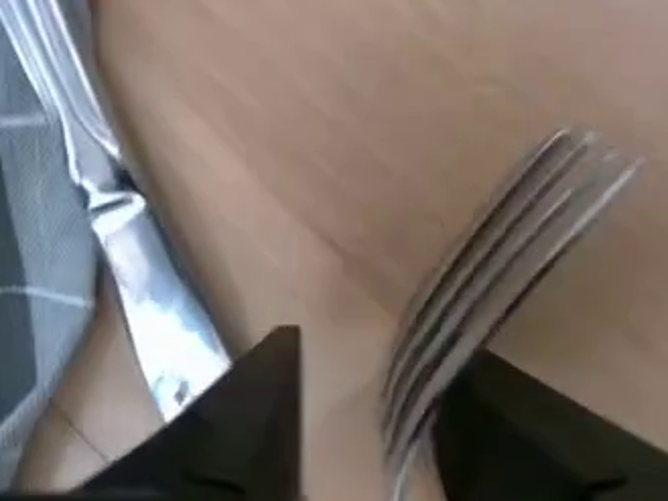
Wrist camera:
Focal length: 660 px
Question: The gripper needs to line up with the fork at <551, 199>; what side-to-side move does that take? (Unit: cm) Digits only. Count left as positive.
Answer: -2.6

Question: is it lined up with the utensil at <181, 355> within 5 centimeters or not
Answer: Yes

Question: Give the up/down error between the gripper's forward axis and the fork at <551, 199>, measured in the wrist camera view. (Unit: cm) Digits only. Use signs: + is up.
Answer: +2.6

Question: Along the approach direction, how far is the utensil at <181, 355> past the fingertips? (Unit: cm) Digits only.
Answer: 1.3

